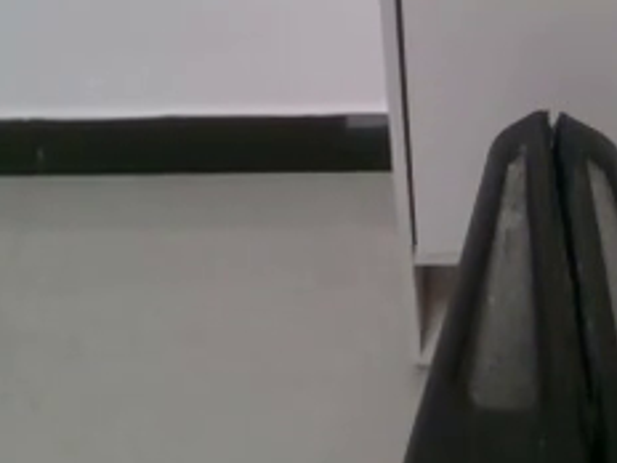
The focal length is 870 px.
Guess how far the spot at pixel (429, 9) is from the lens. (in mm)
approximately 458 millimeters

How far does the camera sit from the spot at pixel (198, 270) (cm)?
approximately 82.0 centimeters

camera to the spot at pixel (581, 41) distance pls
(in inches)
approximately 18.3 inches

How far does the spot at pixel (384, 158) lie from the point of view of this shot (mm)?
approximately 862 millimeters

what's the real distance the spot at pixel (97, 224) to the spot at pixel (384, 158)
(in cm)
approximately 27.8 centimeters

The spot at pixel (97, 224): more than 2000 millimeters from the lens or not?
no

